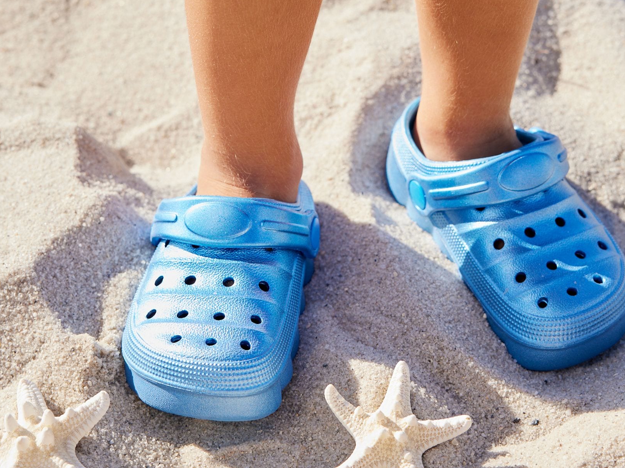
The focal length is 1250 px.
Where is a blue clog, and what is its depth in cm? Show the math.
Location: (220, 304)
Edge pixels: (181, 413), (260, 198)
Apparent span = sqrt((260 - 181)^2 + (413 - 198)^2) = 229 px
Physical span: about 10.8 cm
Distance = focal length * physical span / apparent span = 1250 * 10.8 / 229 = 59.0 cm
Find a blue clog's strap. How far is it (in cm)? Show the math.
Location: (236, 224)
Edge pixels: (154, 218), (319, 230)
Apparent span = sqrt((319 - 154)^2 + (230 - 218)^2) = 165 px
Physical span: about 8.0 cm
Distance = focal length * physical span / apparent span = 1250 * 8.0 / 165 = 60.6 cm
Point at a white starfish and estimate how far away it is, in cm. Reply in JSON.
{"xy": [33, 447], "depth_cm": 53.4}
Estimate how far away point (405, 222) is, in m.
0.68
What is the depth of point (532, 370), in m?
0.60
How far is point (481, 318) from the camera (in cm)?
61.8
